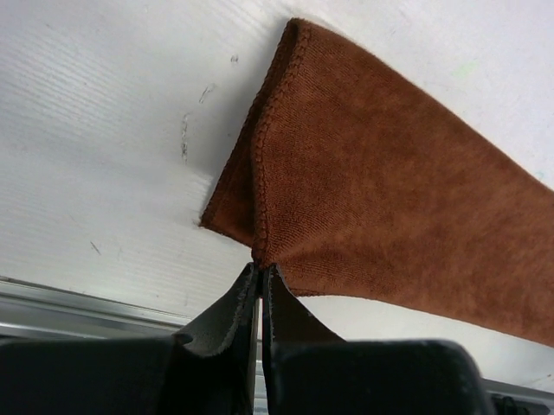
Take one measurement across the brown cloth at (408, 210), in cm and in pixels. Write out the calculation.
Physical size ≈ 14.5 cm
Edge pixels: (370, 299), (451, 113)
Size in pixels = sqrt((451 - 370)^2 + (299 - 113)^2) = 203 px
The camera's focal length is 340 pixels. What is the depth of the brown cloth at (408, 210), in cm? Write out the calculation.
Depth = focal length * physical size / size in pixels = 340 * 14.5 / 203 = 24.3 cm
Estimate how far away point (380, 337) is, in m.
0.331
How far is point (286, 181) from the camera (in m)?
0.197
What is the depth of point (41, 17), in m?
0.145
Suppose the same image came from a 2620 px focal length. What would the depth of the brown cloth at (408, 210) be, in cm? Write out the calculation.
Depth = focal length * physical size / size in pixels = 2620 * 14.5 / 203 = 187.1 cm
